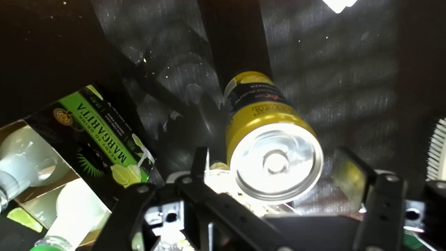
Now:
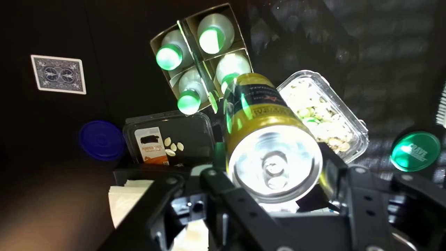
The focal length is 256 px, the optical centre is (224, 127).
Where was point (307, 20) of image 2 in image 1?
[214, 86]
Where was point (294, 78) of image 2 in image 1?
hidden
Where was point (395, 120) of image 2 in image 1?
hidden
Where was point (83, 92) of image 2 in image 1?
out of view
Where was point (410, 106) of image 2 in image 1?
hidden
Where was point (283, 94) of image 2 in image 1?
hidden
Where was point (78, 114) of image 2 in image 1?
out of view
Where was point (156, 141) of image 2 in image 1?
out of view
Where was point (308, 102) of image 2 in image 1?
hidden
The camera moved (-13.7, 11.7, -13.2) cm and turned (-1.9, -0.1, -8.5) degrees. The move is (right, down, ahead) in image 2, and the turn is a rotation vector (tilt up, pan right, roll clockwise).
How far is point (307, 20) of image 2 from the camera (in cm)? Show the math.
Match in image 1: (214, 86)
Lens distortion: small
Without the rotation = (214, 86) rotated by (1.9, 0.1, 8.5) degrees = (221, 76)
Shift in x = 221 - 307 = -86 px
Pixels from centre = 221 - 224 = -3 px
Depth = (focal length × move right - pixels from centre × move ahead) / shift = (256 × (-13.7) - (-3) × (-13.2)) / (-86) = (-3507.2 - 39.6) / (-86) = -3546.8 / (-86) = 41.2 cm
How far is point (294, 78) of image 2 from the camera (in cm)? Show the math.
Match in image 1: hidden, so can't triangulate
Depth ≈ 37.9 cm
